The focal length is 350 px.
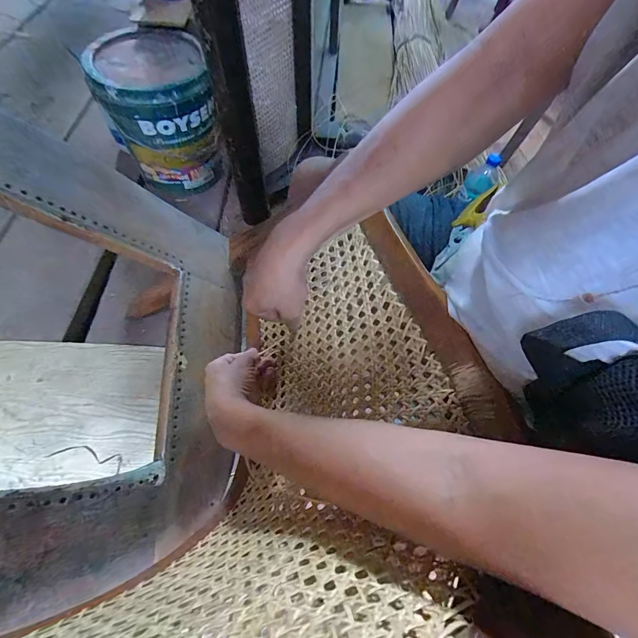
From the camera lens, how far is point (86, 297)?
0.894 m

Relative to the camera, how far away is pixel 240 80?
68.9 centimetres

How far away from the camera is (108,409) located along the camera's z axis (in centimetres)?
76.5

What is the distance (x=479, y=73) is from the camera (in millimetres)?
261

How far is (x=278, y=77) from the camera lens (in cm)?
90.5

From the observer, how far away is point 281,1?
785mm

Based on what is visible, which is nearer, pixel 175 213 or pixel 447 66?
pixel 447 66

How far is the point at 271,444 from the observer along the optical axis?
12.23 inches

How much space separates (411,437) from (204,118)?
3.136ft

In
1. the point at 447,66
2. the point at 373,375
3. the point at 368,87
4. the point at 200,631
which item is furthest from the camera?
the point at 368,87

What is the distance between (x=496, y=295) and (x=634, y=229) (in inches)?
4.31

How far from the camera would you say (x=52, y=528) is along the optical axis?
13.16 inches

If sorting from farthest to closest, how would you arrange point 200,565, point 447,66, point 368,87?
point 368,87
point 200,565
point 447,66

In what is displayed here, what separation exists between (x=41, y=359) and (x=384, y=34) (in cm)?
189.2

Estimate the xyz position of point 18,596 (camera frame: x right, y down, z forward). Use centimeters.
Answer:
(-25.7, 23.8, 29.9)

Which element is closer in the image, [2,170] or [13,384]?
[2,170]

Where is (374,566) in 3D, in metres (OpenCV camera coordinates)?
(0.038, 0.169, 0.238)

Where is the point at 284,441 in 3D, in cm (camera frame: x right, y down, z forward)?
(-2.9, 10.4, 29.7)

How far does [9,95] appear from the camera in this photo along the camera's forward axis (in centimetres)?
127.1

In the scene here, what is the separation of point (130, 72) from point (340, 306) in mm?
833

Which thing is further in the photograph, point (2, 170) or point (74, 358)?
point (74, 358)

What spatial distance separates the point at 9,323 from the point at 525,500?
1.166 meters

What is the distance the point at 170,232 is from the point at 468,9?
202.1 cm
